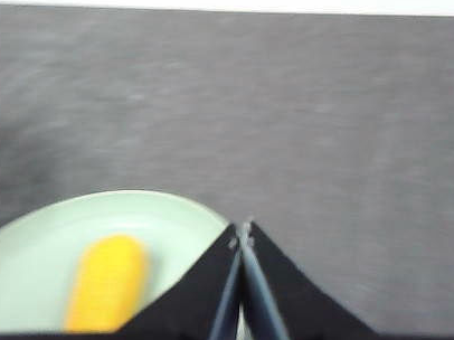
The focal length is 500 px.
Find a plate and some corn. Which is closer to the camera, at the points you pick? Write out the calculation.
Plate: pixel (0, 275), depth ≈ 34.7 cm
Corn: pixel (107, 282), depth ≈ 30.3 cm
Compare the depths: 30.3 < 34.7
Answer: corn
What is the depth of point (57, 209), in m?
0.383
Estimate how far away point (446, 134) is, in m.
0.487
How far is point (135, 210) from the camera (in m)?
0.389
